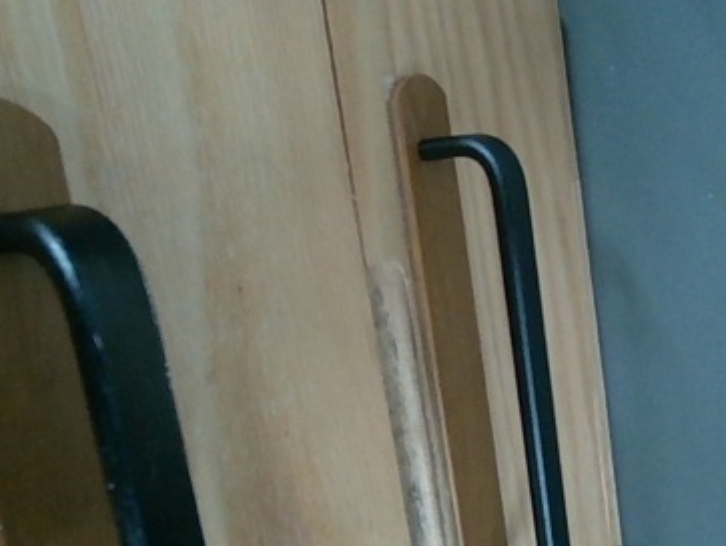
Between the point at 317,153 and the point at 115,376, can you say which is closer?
the point at 115,376

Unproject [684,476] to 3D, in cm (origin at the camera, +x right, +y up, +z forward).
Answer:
(15.6, -9.9, 36.1)

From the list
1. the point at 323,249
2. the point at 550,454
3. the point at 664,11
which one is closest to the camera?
the point at 323,249

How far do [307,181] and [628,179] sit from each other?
7.51 inches

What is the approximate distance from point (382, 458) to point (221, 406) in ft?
0.218

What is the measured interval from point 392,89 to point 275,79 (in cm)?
5.1

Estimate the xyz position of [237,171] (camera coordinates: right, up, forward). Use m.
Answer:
(-0.031, 0.026, 0.200)

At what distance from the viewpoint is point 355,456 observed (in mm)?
229

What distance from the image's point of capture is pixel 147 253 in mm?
178

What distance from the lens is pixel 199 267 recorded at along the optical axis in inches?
7.41

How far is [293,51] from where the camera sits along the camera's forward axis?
217 millimetres

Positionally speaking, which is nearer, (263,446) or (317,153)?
(263,446)

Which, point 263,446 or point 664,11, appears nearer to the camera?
point 263,446

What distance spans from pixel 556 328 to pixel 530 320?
0.091m

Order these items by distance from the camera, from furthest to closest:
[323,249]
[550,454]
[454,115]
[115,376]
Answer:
[454,115] > [550,454] > [323,249] > [115,376]

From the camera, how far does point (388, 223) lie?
0.246m

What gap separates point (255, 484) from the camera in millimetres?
198

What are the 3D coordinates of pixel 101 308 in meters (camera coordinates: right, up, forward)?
(-0.043, -0.006, 0.132)

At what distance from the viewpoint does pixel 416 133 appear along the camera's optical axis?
0.257 meters

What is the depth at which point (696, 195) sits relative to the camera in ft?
1.086

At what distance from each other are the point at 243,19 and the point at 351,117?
4.5 centimetres

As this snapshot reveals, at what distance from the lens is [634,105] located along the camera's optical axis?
0.341m
